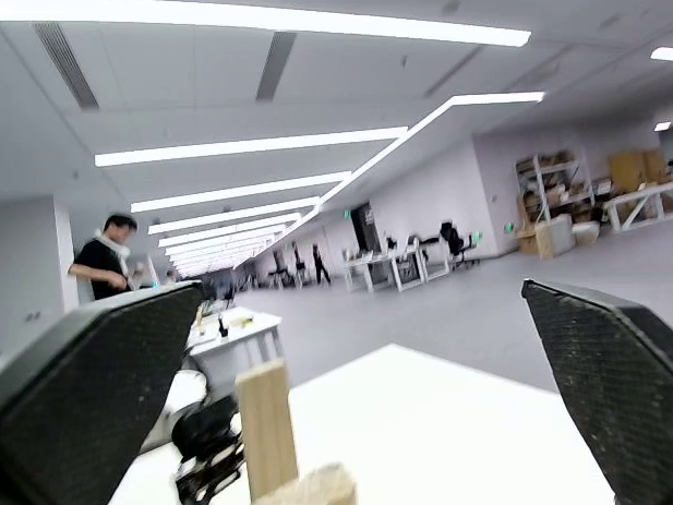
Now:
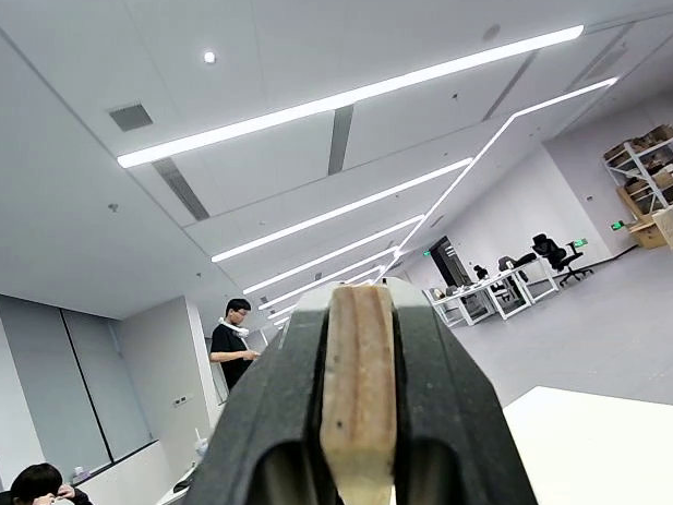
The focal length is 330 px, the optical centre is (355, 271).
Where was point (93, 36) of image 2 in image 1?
out of view
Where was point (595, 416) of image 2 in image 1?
[418, 373]
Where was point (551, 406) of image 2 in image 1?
[392, 362]
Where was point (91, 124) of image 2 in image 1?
out of view
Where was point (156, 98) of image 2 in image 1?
out of view
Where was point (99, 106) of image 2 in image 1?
out of view
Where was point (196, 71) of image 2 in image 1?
out of view
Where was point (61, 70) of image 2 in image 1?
out of view
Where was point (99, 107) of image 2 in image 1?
out of view
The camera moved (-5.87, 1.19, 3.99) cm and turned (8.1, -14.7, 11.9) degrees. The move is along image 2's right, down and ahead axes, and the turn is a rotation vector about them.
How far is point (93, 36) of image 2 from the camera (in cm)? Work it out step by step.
Match in image 1: out of view, so can't triangulate
Estimated depth ≈ 152.7 cm
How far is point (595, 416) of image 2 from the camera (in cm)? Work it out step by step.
Match in image 1: (418, 373)
Lens distortion: small
Corrected for the turn = (418, 373) rotated by (-8.1, 14.7, -11.9) degrees = (548, 412)
Disparity in x = 548 - 595 = -47 px
Pixels from centre = 548 - 355 = 193 px
Depth = (focal length · move right - pixels from centre · move ahead) / disparity = (330 · (-5.87) - 193 · 3.99) / (-47) = (-1937.1 - 770.07) / (-47) = -2707.17 / (-47) = 57.6 cm
